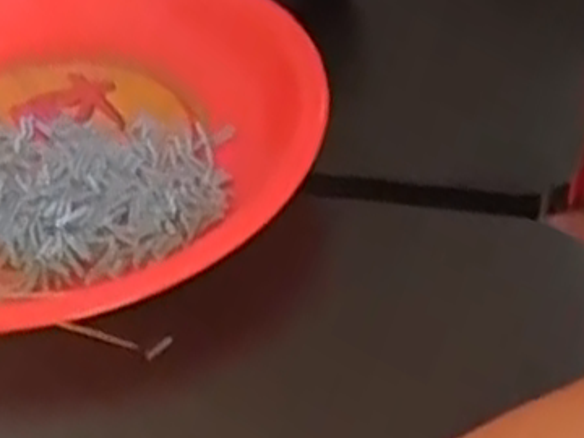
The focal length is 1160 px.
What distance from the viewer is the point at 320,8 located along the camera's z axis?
61.7cm

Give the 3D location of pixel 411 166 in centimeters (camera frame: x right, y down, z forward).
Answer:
(6.8, -3.0, 66.6)

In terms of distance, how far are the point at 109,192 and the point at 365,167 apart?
10.08 inches

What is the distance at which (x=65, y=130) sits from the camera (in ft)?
1.583

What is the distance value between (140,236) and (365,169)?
0.881 ft

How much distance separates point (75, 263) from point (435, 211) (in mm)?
144

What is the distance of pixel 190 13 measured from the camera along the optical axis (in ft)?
1.673

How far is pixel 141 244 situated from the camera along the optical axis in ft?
1.417

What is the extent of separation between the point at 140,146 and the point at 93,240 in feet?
0.181

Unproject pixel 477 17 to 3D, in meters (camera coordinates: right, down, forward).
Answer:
(0.109, -0.118, 0.685)

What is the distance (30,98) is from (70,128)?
0.146ft

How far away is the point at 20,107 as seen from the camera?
495mm

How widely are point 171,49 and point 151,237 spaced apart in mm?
115

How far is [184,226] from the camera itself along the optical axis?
1.430ft

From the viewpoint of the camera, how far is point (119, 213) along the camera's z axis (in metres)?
0.443

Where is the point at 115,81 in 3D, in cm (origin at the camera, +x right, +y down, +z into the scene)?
(-7.7, -5.9, 50.8)

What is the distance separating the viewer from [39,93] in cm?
51.7

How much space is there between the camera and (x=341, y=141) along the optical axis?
67.4 cm
